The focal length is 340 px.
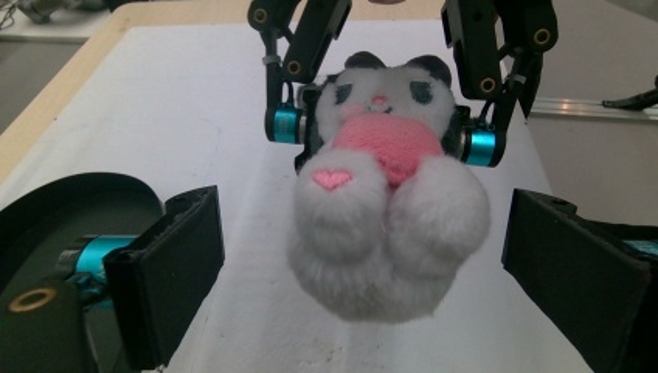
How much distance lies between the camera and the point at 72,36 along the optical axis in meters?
1.736

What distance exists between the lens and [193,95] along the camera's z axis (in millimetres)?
383

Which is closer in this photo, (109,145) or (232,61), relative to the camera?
(109,145)

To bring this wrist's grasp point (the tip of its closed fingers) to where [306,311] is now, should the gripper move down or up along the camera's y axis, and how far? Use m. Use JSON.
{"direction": "down", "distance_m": 0.080}

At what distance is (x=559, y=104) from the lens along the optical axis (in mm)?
1154

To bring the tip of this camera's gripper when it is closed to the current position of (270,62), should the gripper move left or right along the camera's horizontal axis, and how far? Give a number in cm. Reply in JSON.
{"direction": "left", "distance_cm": 3.3}

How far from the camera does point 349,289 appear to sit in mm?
82

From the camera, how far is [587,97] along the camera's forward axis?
116.4 centimetres

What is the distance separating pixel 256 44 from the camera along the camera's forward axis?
43.4 centimetres

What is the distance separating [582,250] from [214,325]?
22.7cm

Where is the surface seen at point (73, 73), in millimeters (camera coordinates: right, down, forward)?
(-354, -156, 462)

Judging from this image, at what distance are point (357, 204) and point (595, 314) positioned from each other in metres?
0.051

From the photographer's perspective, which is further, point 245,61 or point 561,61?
point 561,61

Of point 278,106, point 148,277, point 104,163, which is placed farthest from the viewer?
point 104,163

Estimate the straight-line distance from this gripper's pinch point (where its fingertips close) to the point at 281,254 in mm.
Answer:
161

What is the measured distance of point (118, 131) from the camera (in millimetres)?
357

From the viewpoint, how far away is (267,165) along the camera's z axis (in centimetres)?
31.4

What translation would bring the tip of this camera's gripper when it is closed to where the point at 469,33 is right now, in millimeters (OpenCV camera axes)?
(39, -60, 2)

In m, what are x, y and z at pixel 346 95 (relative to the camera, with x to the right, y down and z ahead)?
(0.006, -0.031, 0.115)

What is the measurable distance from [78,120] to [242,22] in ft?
0.852

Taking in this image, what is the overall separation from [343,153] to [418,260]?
0.030 meters

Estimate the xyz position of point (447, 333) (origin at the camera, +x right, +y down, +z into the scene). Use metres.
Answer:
(0.078, 0.096, 0.220)

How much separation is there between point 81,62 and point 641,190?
4.466 ft

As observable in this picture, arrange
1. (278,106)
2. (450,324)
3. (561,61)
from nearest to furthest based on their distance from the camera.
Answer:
1. (278,106)
2. (450,324)
3. (561,61)

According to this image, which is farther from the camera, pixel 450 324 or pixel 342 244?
pixel 450 324

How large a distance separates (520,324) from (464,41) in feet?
0.629

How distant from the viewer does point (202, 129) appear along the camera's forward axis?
34.9 centimetres
